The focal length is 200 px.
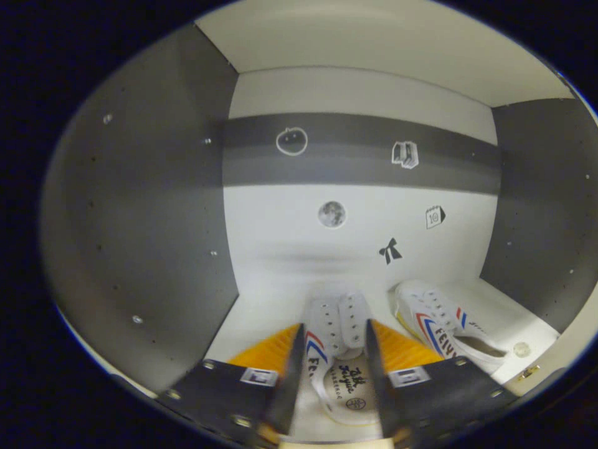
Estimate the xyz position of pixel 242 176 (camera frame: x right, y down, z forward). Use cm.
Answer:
(-8.4, -7.7, 27.2)

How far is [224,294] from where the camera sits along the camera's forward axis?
271 mm

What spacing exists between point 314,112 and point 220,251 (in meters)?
0.256

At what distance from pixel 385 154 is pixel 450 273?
0.937ft

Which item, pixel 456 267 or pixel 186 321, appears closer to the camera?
pixel 186 321

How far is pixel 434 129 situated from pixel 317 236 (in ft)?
0.879

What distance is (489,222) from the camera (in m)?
0.253

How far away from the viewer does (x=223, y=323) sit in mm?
242

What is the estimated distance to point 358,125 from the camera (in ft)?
0.772

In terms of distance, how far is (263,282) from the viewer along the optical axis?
32.4cm

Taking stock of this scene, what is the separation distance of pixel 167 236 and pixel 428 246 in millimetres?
363

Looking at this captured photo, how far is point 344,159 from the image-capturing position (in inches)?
9.97

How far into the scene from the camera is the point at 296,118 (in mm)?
240

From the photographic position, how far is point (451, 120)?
21.0 cm

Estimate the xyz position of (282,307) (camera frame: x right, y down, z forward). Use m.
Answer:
(-0.030, 0.146, 0.288)

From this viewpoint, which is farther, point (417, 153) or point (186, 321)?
point (417, 153)

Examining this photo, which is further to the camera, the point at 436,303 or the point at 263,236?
the point at 263,236

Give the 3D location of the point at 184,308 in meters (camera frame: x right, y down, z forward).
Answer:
(-0.126, 0.097, 0.166)

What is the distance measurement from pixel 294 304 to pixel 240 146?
0.923 feet

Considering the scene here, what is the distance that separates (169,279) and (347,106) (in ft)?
1.039

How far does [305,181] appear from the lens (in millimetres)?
267
